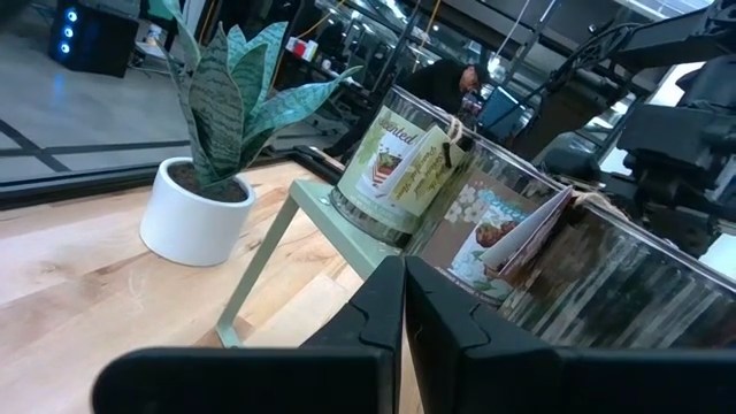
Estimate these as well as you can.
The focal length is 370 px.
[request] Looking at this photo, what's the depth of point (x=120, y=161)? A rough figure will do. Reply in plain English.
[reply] 6ft from the camera.
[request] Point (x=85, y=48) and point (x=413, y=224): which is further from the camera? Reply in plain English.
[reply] Probably point (x=85, y=48).
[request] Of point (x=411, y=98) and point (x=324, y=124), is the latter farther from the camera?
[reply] yes
